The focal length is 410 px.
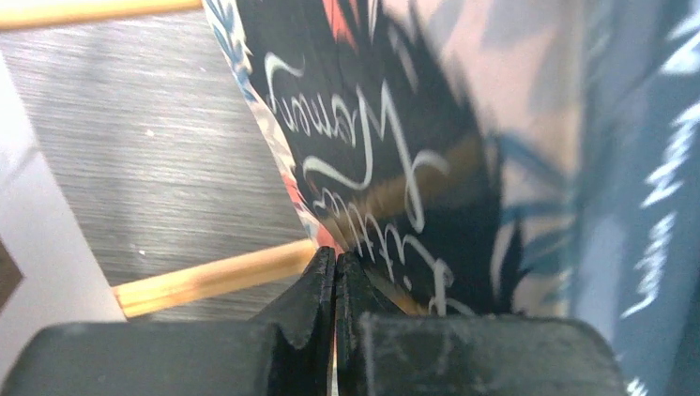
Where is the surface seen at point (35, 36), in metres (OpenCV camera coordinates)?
(-0.194, -0.100, 0.246)

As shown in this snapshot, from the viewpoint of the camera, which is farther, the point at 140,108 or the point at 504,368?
the point at 140,108

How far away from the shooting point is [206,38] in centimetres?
26.6

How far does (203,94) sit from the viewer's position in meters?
0.253

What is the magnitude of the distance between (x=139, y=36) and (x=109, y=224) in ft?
0.411

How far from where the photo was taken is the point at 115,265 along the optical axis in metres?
0.212

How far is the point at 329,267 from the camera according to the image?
12.2 cm

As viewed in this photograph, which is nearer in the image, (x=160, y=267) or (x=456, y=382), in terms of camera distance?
(x=456, y=382)

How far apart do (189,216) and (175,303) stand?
0.049 metres

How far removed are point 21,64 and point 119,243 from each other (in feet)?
0.425

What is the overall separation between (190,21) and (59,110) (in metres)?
0.099

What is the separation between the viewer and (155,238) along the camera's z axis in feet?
0.721

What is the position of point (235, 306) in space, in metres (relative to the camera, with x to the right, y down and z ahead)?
(-0.062, 0.059, 0.216)

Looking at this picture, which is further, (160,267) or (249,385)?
(160,267)

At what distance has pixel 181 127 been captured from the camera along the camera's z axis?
0.243m

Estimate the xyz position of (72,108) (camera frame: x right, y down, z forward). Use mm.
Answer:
(-164, -53, 236)

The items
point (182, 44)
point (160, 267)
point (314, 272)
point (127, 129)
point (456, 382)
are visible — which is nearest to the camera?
point (456, 382)

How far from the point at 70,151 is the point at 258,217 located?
0.113m

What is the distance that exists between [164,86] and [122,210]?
0.269 ft

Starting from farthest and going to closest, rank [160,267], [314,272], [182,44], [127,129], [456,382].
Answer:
1. [182,44]
2. [127,129]
3. [160,267]
4. [314,272]
5. [456,382]

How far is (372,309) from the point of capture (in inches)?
3.51

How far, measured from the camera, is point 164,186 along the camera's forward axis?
23.0cm

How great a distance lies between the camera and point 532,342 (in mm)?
33
